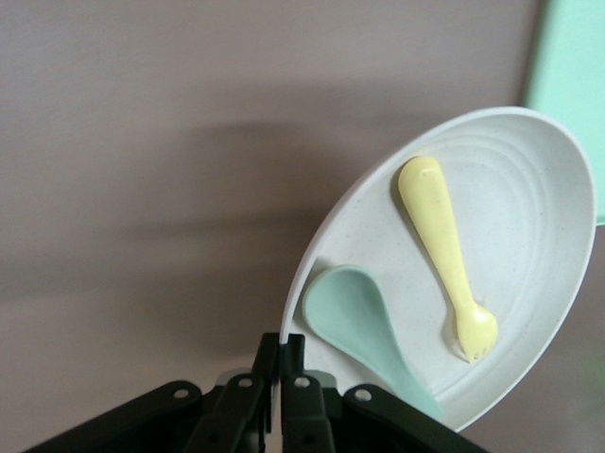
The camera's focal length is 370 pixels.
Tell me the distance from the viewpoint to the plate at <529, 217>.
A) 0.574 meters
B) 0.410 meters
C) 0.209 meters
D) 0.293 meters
C)
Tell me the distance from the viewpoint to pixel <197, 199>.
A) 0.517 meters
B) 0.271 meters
B)
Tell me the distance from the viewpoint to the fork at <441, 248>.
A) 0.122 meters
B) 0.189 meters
B)
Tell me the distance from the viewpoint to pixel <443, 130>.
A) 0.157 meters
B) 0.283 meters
A)
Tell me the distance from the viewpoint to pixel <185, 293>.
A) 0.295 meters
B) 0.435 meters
A)
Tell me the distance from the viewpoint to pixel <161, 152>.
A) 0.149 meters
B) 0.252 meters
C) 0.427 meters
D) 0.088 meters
B)
